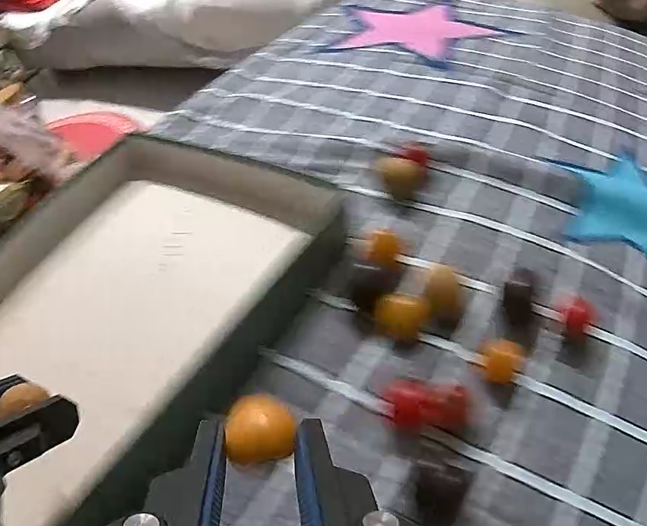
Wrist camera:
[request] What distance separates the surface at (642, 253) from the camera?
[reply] 9.3 inches.
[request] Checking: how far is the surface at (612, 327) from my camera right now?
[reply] 8.3 inches.
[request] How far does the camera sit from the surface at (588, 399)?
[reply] 7.4 inches.
